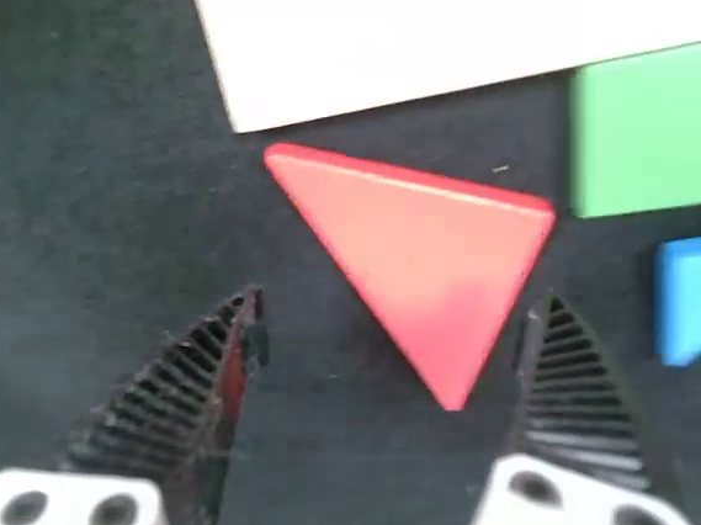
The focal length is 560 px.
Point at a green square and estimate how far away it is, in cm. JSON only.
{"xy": [641, 126], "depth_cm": 12.4}
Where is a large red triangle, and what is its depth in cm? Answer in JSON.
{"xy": [430, 259], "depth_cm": 14.8}
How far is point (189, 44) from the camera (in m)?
0.13
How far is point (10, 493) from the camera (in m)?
0.07
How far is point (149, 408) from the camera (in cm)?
9.3
